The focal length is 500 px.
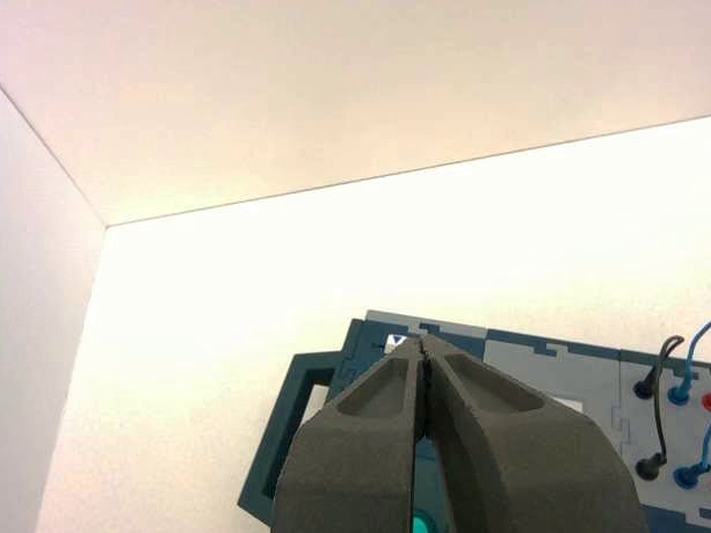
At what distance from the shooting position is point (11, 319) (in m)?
0.476

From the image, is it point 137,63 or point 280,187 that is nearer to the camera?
point 137,63

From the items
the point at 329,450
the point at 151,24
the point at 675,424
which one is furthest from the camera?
the point at 151,24

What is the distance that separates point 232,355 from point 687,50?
59.2cm

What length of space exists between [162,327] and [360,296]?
211mm

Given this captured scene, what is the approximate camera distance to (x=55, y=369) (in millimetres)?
515

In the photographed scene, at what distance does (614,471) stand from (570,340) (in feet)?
1.397

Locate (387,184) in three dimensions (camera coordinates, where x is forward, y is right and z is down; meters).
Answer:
(0.618, 0.041, -0.100)

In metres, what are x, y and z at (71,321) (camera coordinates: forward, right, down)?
(0.549, -0.300, 0.059)

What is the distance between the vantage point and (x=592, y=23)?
0.506 metres

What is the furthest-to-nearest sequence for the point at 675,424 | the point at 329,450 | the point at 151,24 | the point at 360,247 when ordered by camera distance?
1. the point at 360,247
2. the point at 151,24
3. the point at 675,424
4. the point at 329,450

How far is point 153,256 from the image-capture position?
60.6cm

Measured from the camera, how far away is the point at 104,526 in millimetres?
428

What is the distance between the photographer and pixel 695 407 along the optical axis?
33.0 cm

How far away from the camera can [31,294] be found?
0.504 m

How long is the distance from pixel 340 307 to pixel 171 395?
183mm

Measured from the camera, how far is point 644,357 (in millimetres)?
357

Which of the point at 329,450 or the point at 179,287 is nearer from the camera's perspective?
the point at 329,450

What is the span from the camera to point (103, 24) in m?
0.476

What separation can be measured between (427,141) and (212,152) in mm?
249

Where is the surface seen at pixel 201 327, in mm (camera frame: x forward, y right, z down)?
(533, -159, 64)

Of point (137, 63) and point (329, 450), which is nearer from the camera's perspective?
point (329, 450)

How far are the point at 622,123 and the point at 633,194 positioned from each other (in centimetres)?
10.9
